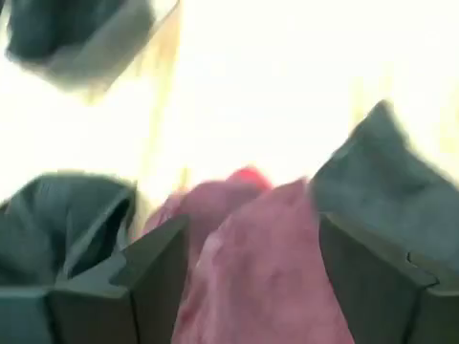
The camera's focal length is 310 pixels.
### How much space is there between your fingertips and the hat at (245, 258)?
6.1 in

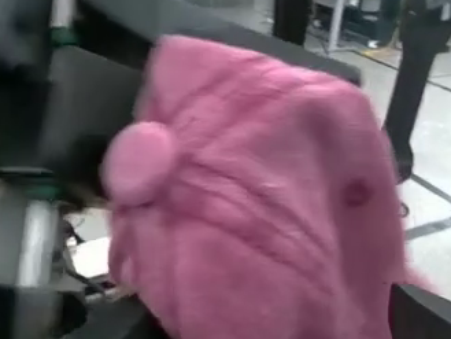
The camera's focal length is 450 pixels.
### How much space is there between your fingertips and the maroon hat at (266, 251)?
0.9 in

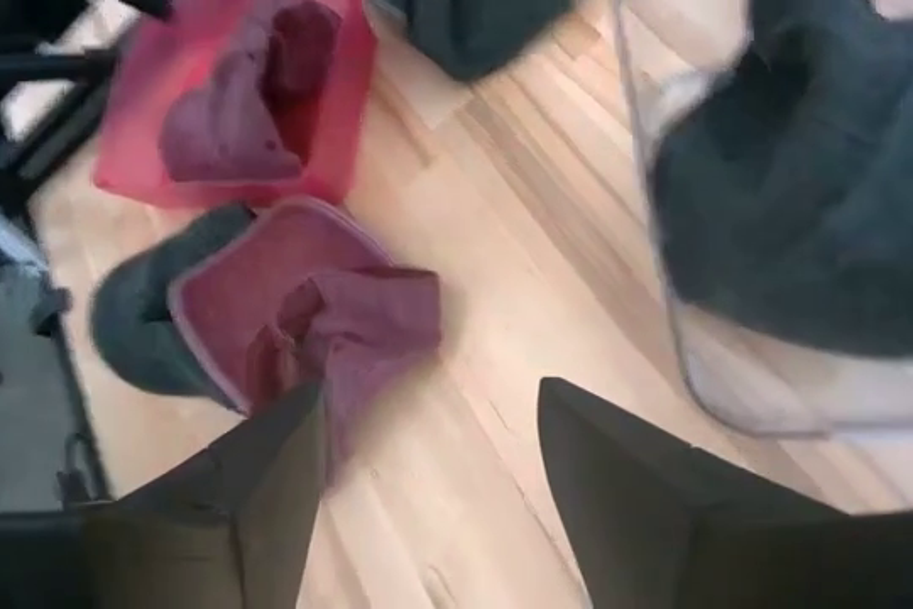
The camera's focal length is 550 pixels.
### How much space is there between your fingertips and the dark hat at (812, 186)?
9.3 in

